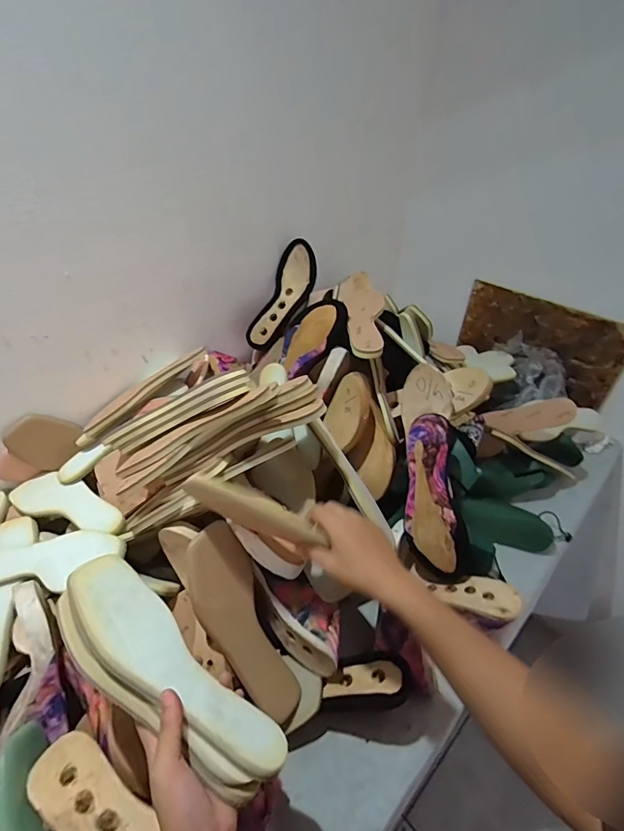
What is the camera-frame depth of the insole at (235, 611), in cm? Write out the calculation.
Edges: (207, 526), (284, 725)
True size parallel to the image plane ≈ 25.8 cm
Apparent size = sqrt((284 - 207)^2 + (725 - 526)^2) = 213 px
Focal length ≈ 420 px
Distance = focal length * true size / apparent size = 420 * 25.8 / 213 = 50.9 cm
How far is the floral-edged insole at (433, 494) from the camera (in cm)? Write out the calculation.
Edges: (435, 414), (435, 568)
True size parallel to the image plane ≈ 23.3 cm
Apparent size = 568 - 414 = 154 px
Distance = focal length * true size / apparent size = 420 * 23.3 / 154 = 63.5 cm
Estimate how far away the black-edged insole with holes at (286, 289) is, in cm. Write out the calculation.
Edges: (309, 244), (260, 353)
True size parallel to the image plane ≈ 24.8 cm
Apparent size = sqrt((309 - 260)^2 + (353 - 244)^2) = 120 px
Distance = focal length * true size / apparent size = 420 * 24.8 / 120 = 86.8 cm
